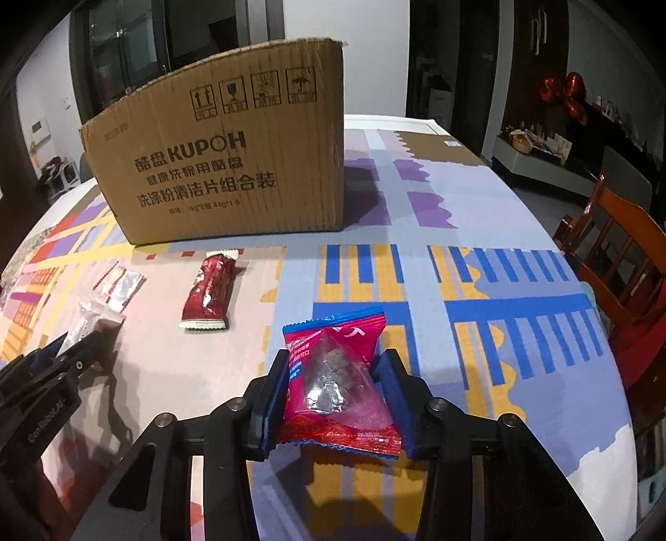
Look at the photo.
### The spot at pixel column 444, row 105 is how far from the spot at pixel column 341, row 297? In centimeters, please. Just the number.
348.3

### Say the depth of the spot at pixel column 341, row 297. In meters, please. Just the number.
0.166

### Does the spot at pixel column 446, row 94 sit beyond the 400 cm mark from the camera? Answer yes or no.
No.

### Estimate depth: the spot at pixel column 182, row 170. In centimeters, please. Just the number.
15.2

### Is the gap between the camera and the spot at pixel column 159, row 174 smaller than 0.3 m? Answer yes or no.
Yes.

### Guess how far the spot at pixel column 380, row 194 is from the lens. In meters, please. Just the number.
0.247

